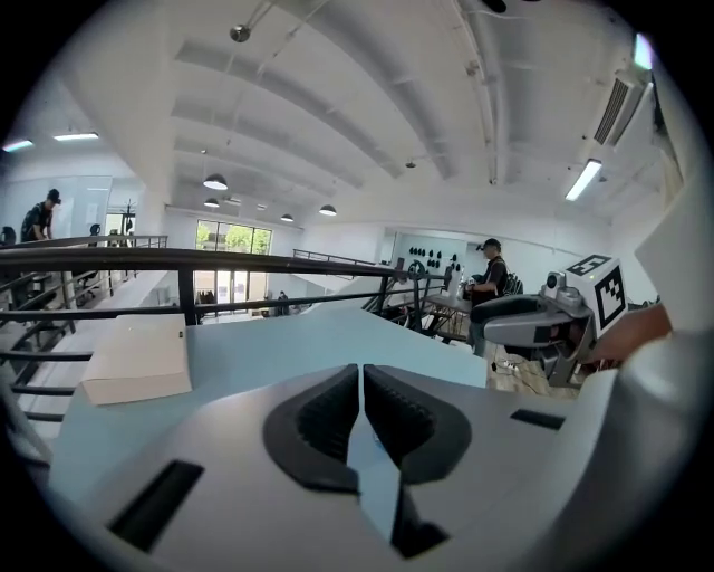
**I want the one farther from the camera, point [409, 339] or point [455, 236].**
point [455, 236]

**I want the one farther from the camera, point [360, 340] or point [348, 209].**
point [348, 209]

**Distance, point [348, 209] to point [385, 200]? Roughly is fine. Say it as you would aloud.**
one hundred forty-eight centimetres

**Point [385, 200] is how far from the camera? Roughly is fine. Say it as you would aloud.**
four hundred eighty-three centimetres

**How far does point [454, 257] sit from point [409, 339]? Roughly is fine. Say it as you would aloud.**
five hundred forty-seven centimetres

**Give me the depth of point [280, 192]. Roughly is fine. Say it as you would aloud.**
five hundred fifty centimetres

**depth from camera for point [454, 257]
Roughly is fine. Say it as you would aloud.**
five hundred eighteen centimetres

